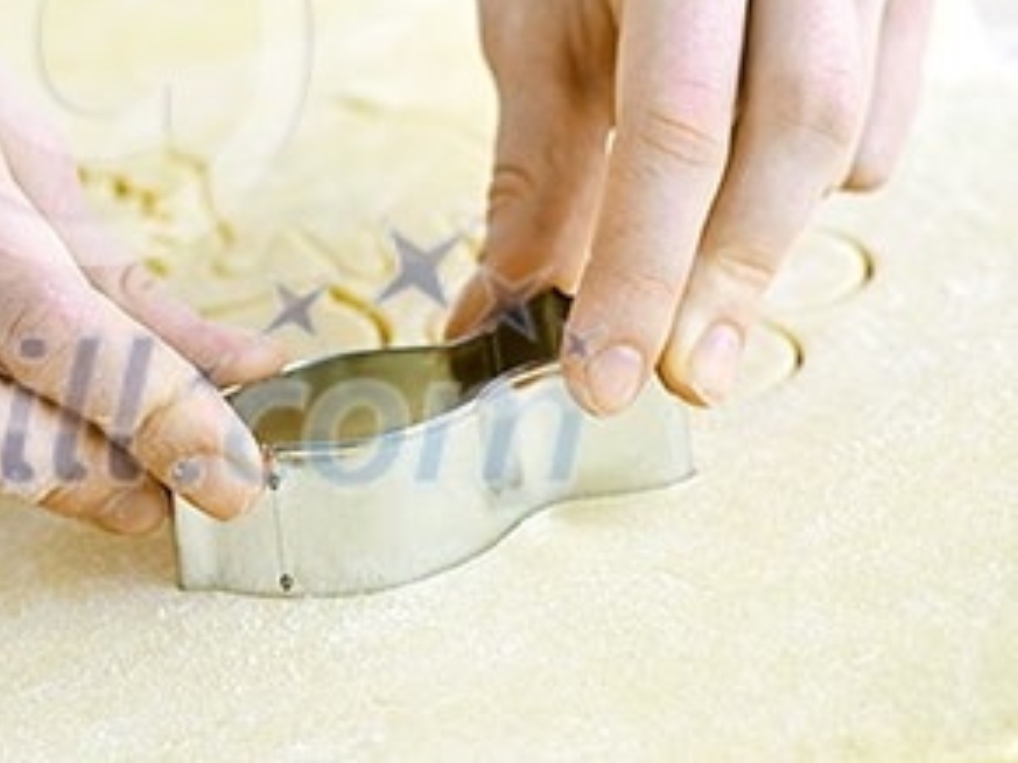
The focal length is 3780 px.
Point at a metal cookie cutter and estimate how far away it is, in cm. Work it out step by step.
Pixel: (421, 460)
Edges: (176, 533), (662, 390)
Size in pixels = √((662 - 176)² + (533 - 390)²) = 507 px
Physical size ≈ 8.1 cm
Distance = focal length × physical size / size in pixels = 3780 × 8.1 / 507 = 60.4 cm
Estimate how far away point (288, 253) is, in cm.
71.0
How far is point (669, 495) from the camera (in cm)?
61.7
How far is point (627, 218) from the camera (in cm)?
59.9
